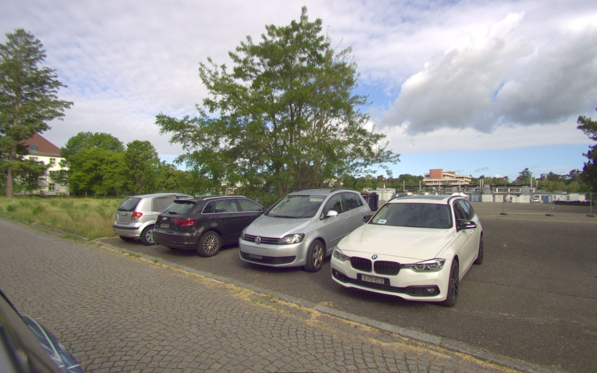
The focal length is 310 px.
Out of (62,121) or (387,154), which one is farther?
(62,121)

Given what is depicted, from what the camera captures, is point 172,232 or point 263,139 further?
point 263,139

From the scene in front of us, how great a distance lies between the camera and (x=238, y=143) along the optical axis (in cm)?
1448

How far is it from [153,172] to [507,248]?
59589 millimetres

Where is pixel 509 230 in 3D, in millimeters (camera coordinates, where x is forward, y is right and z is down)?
(11596, 8068, 1631)

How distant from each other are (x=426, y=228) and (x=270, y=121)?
30.7ft

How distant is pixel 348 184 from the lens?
20444 millimetres

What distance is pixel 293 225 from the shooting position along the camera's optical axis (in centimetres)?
603

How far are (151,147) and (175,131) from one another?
54430 mm

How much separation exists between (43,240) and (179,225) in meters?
6.76

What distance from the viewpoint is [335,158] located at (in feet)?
52.0

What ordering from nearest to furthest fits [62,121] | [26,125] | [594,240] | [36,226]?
[594,240] → [36,226] → [26,125] → [62,121]

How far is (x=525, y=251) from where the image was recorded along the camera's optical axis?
7693mm

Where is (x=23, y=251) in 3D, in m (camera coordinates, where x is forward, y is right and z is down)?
(8.23, -7.18, 1.70)

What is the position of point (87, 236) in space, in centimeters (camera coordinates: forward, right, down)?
(1086, -723, 172)

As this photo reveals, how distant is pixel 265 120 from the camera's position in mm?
13294

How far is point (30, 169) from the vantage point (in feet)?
175

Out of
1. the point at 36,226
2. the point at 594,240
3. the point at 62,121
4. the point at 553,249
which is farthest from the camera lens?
the point at 62,121

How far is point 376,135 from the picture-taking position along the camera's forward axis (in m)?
18.8

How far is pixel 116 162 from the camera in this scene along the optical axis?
6733 cm

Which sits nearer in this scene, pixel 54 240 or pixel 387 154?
pixel 54 240

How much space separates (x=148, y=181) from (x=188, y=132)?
49580mm

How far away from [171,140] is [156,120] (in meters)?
1.05
